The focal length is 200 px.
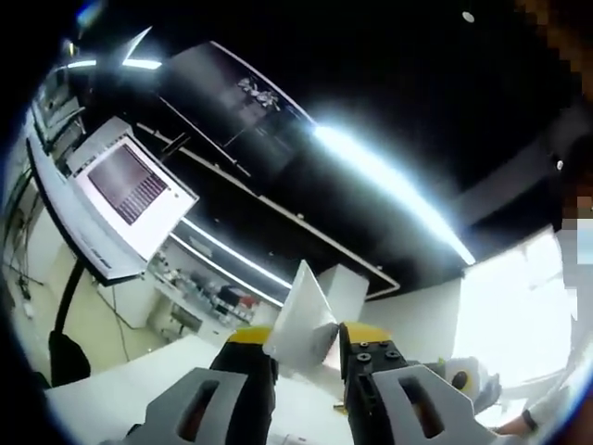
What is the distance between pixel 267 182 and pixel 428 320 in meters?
3.093

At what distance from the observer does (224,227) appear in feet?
14.040

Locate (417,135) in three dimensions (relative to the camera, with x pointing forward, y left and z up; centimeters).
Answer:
(149.6, -107.7, 94.3)

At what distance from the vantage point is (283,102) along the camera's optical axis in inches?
21.87

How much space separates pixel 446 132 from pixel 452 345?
8.306 feet

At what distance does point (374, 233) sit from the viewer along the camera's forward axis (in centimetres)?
267.9

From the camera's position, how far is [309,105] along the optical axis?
1.697m

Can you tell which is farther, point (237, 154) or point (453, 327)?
point (453, 327)

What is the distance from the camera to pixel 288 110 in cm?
56.5

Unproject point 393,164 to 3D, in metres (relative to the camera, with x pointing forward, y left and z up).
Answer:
(1.829, -0.923, 0.727)

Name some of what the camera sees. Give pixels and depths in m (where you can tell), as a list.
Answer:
- tilted screen (130, 186)
- white tabletop (139, 382)
- cluttered shelf (208, 298): 4.511 m

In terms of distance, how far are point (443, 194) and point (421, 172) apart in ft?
1.264

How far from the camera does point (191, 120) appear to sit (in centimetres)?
41.6

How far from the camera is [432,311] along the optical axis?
7.905 ft

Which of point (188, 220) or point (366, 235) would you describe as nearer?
point (366, 235)

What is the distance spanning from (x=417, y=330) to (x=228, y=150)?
3.276 m

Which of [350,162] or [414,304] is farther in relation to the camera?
[414,304]

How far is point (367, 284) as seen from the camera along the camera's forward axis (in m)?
3.422
